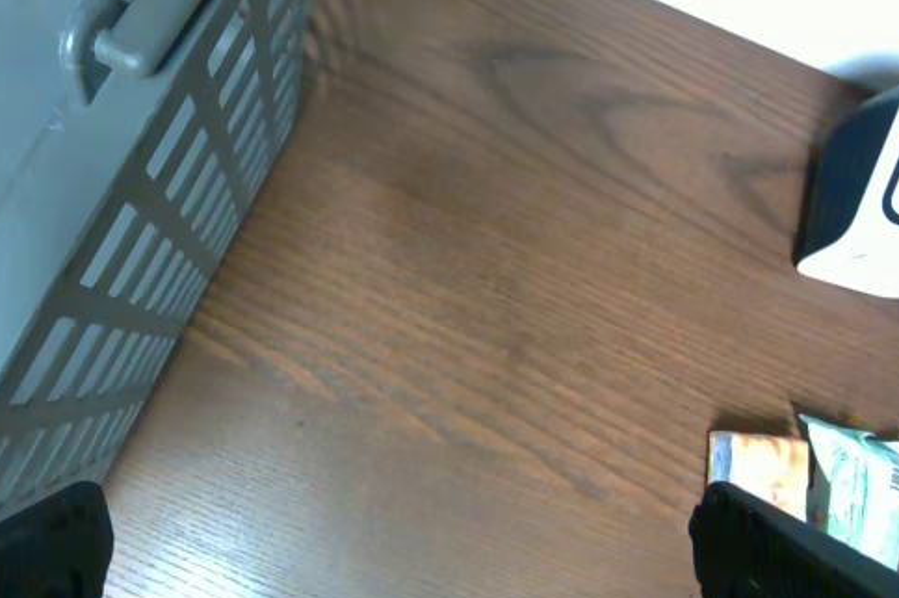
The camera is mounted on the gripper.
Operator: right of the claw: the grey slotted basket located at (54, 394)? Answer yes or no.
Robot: No
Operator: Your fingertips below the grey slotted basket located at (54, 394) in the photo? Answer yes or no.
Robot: Yes
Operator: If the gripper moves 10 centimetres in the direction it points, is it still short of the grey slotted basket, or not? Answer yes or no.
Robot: No
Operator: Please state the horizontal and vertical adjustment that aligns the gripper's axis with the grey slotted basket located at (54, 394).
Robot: Left 10.5 centimetres, down 3.4 centimetres
